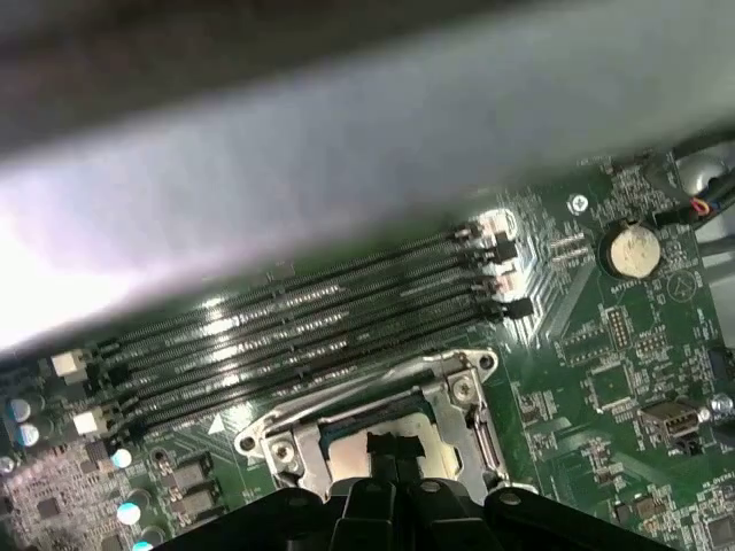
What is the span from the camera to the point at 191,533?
0.295 ft

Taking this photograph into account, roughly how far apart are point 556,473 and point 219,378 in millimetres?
137

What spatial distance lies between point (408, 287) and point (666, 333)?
0.108 m

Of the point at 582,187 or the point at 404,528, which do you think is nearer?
the point at 404,528

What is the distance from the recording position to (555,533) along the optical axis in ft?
0.311

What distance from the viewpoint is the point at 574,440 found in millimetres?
180

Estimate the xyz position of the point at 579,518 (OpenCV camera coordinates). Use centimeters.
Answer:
(4.6, 5.1, 9.7)

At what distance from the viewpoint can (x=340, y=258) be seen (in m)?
0.168

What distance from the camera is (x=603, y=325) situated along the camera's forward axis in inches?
7.05

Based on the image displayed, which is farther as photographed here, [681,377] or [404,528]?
[681,377]

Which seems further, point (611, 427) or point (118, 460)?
point (611, 427)

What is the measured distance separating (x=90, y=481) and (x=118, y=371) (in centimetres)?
4.5

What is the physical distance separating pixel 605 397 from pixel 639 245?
62 mm

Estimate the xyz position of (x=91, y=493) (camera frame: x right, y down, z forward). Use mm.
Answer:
(-102, 79, 166)

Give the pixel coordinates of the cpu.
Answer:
(402, 428)

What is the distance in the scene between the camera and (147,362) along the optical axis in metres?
0.164

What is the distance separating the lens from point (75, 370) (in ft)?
0.482

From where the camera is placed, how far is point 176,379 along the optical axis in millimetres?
165
